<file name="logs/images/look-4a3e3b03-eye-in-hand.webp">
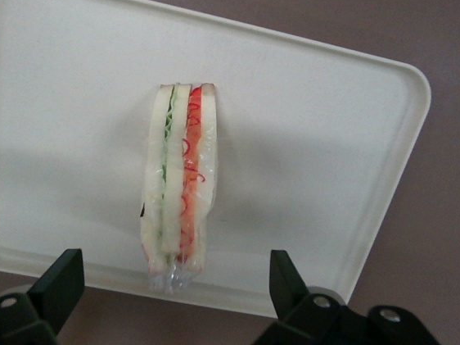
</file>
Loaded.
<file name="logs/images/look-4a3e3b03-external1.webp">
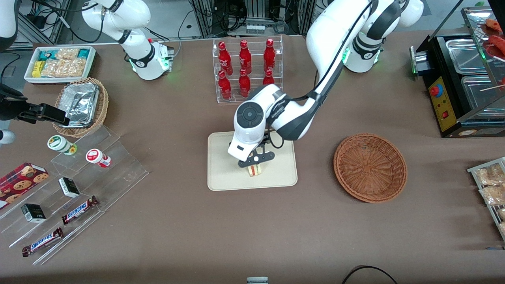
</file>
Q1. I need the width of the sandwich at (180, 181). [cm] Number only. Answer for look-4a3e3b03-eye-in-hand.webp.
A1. 4.9

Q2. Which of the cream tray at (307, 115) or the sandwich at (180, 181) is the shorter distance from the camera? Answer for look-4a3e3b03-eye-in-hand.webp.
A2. sandwich

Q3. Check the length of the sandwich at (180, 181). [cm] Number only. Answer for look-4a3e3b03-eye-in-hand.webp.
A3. 14.7

